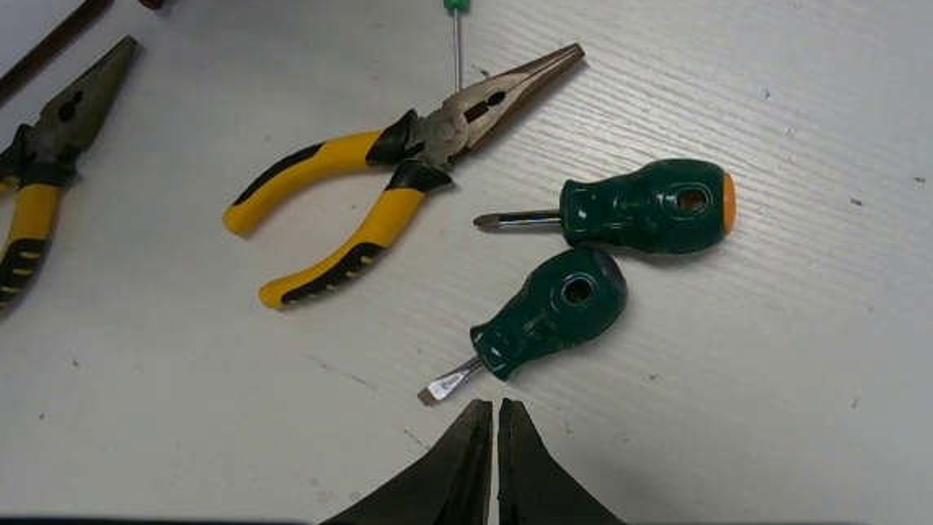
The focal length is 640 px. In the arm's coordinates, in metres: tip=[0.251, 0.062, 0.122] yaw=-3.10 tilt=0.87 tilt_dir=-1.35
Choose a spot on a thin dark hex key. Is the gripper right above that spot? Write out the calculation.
Thin dark hex key: at (38, 57)
Spot straight below the gripper: (563, 374)
Gap right in the image ≈ -0.251 m
Gap up in the image ≈ 0.145 m
Image right, in the arm's axes = (cos(yaw), sin(yaw)) = (cos(-3.10), sin(-3.10)) = (-0.999, -0.042)
Image up, in the arm's axes = (-sin(yaw), cos(yaw)) = (0.042, -0.999)
Move = gap right · image right + gap up · image up = -0.251 · (-0.999, -0.042) + 0.145 · (0.042, -0.999) = (0.257, -0.134) m
Goal = tip + move = (0.251, 0.062) + (0.257, -0.134) = (0.508, -0.072) m
Distance to move = √(0.257² + (-0.134)²) = 0.290 m
Lined up (within 0.02 m)? 0.290 ≥ 0.02, so no
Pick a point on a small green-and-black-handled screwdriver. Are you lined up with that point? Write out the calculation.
Small green-and-black-handled screwdriver: at (676, 204)
Spot straight below the gripper: (563, 374)
Gap right in the image ≈ 0.042 m
Gap up in the image ≈ 0.061 m
Image right, in the arm's axes = (cos(yaw), sin(yaw)) = (cos(-3.10), sin(-3.10)) = (-0.999, -0.042)
Image up, in the arm's axes = (-sin(yaw), cos(yaw)) = (0.042, -0.999)
Move = gap right · image right + gap up · image up = 0.042 · (-0.999, -0.042) + 0.061 · (0.042, -0.999) = (-0.039, -0.063) m
Goal = tip + move = (0.251, 0.062) + (-0.039, -0.063) = (0.212, -0.001) m
Distance to move = √((-0.039)² + (-0.063)²) = 0.074 m
Lined up (within 0.02 m)? 0.074 ≥ 0.02, so no
